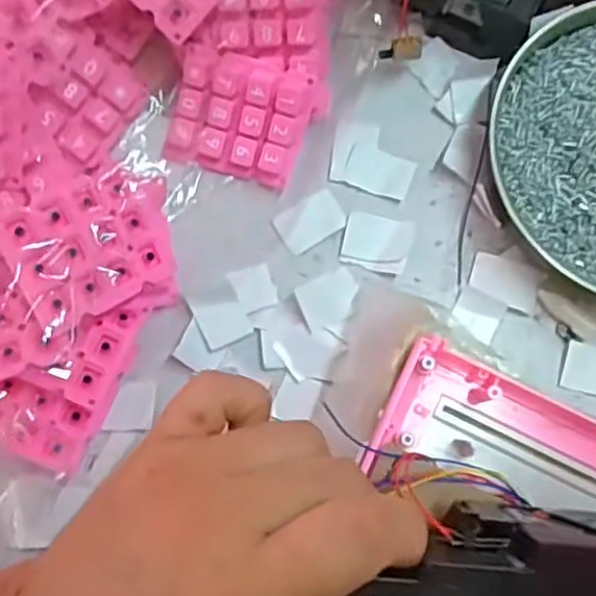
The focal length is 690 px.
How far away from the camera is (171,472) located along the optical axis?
8.08 inches

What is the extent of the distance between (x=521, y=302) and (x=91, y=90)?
202mm

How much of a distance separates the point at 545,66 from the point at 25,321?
0.802 ft

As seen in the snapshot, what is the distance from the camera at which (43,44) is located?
0.845 ft

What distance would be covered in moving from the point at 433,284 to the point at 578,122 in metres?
0.096

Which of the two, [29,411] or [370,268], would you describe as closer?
[29,411]

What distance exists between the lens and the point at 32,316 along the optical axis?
26.4cm

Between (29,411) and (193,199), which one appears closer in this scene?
(29,411)

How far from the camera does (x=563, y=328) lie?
0.977 feet

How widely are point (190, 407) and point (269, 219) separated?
112mm

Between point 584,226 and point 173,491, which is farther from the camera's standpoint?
point 584,226

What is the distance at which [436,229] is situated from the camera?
1.008 feet

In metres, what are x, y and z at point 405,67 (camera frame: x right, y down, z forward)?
(0.050, -0.106, 0.317)

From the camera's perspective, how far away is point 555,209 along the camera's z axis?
0.985 ft

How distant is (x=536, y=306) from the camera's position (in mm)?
301

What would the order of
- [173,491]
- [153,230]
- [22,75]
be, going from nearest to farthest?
[173,491]
[22,75]
[153,230]

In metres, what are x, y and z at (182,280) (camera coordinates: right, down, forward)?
(-0.049, -0.007, 0.292)

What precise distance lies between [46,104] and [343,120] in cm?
12.7

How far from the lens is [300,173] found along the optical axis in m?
0.311

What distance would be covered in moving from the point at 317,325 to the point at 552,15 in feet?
0.554

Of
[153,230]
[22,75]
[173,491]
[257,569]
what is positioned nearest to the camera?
[257,569]

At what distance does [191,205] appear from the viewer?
0.302m

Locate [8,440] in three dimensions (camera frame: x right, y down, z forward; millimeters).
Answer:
(-110, 54, 264)
